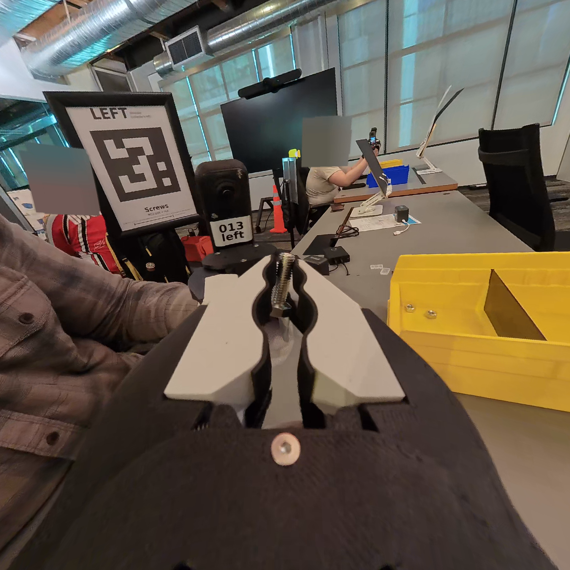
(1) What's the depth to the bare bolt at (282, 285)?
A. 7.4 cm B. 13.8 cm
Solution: B
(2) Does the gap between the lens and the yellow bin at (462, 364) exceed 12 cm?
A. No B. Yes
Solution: B
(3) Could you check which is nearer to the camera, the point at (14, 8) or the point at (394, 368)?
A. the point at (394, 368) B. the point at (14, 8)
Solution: A
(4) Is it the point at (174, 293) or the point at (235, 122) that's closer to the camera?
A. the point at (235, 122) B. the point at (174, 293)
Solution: B
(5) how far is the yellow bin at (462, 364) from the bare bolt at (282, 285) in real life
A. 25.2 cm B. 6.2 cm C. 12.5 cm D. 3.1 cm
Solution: A
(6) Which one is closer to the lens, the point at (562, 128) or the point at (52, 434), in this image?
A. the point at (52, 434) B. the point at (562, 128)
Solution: A
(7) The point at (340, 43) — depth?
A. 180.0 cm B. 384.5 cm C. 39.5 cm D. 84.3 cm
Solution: B
